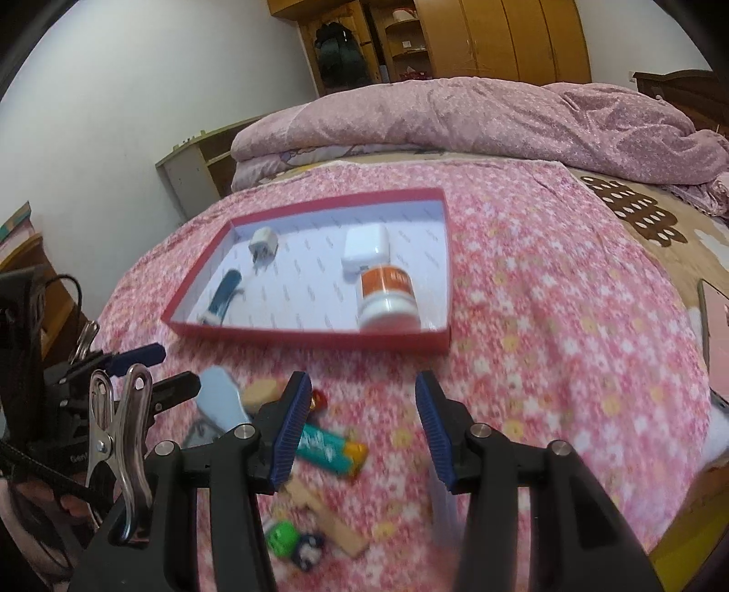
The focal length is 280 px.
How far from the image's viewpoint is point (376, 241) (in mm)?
241

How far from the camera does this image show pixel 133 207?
1.08 meters

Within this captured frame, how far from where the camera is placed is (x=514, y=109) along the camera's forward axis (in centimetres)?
48.2

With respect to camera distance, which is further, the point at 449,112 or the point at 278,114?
the point at 278,114

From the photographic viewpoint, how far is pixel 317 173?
1.674 feet

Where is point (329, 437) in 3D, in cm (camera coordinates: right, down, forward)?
(-2.2, 8.1, 15.8)

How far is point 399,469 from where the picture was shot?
5.65 inches

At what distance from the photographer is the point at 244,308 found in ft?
0.85

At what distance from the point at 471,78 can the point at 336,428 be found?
903 mm

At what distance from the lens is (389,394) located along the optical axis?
17.5 cm

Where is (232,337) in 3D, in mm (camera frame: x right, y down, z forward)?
(-114, 27, 222)

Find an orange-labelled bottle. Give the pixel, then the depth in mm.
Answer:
(387, 295), 174 mm

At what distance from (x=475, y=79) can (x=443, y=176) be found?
0.49 meters

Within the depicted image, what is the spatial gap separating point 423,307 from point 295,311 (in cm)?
10.8

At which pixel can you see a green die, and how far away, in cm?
(282, 537), 11.5 cm

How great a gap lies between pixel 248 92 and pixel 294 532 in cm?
265.9

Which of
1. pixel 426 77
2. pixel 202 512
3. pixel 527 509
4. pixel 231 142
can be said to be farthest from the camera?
pixel 426 77

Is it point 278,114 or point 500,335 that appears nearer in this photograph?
point 500,335

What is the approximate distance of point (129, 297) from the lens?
35.5cm
